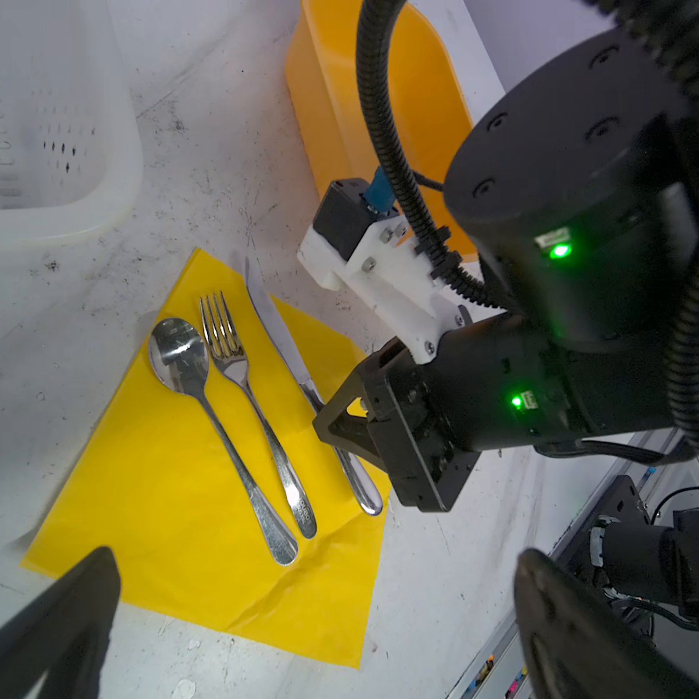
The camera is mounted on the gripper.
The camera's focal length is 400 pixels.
For alignment with the gripper, which side of the frame should the fork at (223,343) be shifted toward?
=> right
answer left or right: which way must the spoon at (176,348) move to be horizontally centred in the image?
=> right
Please indicate whether the robot's gripper is to the left or right of the silver knife at (368,496) in the image.
=> left
On the screen, which way vertically is the silver knife at (368,496) from the fork at (223,343)? Up or down?
=> down
